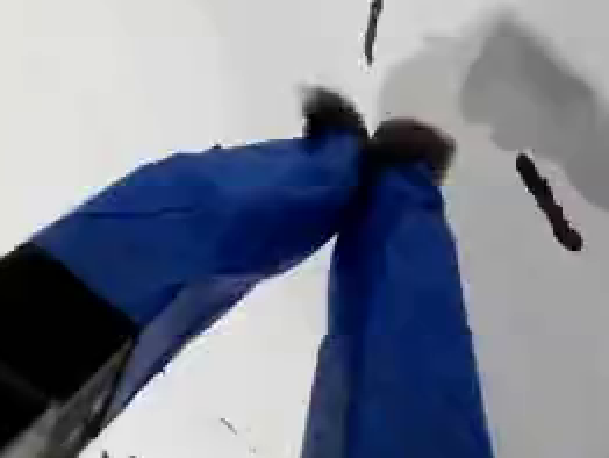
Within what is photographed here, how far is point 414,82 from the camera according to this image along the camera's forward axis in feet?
0.56

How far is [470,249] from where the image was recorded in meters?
0.17

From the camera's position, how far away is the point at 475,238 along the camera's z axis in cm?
16.6

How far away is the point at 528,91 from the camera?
15.7cm

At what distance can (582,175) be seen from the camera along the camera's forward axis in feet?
0.50

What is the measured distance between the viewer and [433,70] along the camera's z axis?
0.17 meters

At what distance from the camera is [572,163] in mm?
154

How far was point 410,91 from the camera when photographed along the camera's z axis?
0.17m

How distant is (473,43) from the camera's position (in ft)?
0.53
